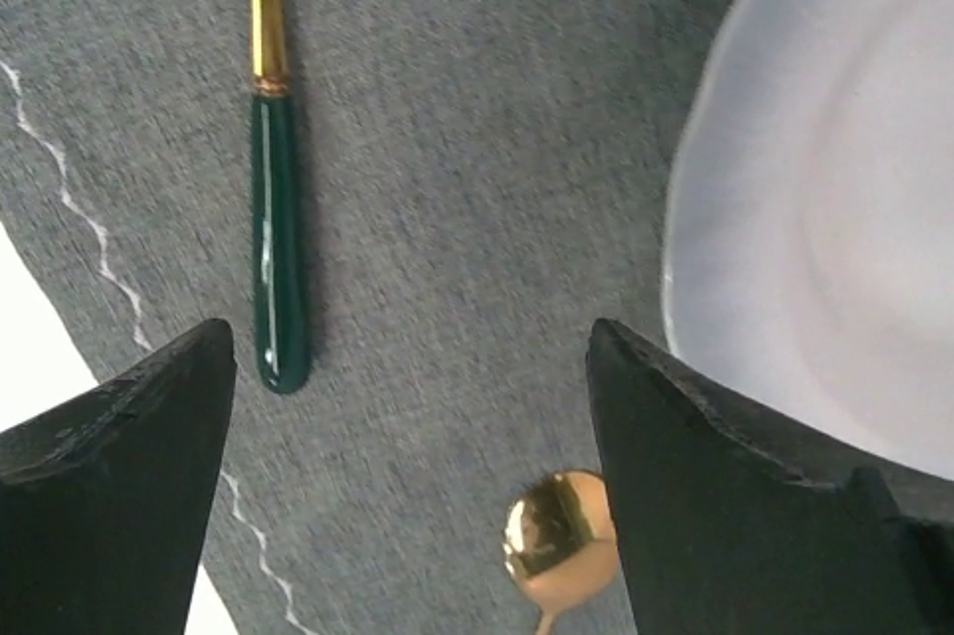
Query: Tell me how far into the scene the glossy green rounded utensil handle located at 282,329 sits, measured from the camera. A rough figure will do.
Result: Looks like 8 in.
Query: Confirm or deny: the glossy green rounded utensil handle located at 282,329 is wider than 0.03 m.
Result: No.
